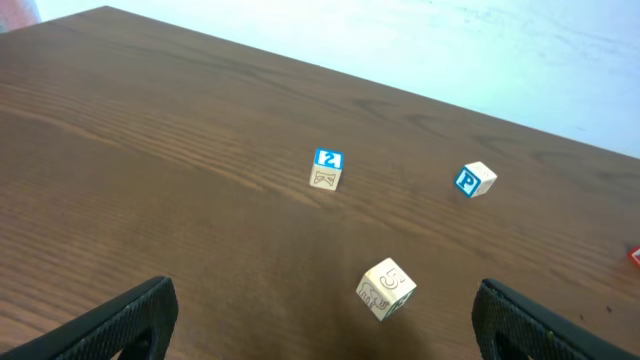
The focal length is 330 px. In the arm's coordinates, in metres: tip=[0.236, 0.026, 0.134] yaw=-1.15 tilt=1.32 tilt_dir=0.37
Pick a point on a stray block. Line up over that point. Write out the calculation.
Stray block: pixel (330, 159)
Where the gripper would land: below the picture
Gap right in the picture ≈ 0.031 m
Gap up in the picture ≈ 0.218 m
Picture right, in the arm's axes = (cos(yaw), sin(yaw)) = (cos(-1.15), sin(-1.15)) = (0.408, -0.913)
Picture up, in the arm's axes = (-sin(yaw), cos(yaw)) = (0.913, 0.408)
Move = gap right · picture right + gap up · picture up = 0.031 · (0.408, -0.913) + 0.218 · (0.913, 0.408) = (0.212, 0.061) m
New position = tip + move = (0.236, 0.026) + (0.212, 0.061) = (0.448, 0.087) m
Length of the move = √(0.212² + 0.061²) = 0.221 m
Already lined up (within 0.02 m)? 0.221 ≥ 0.02, so no
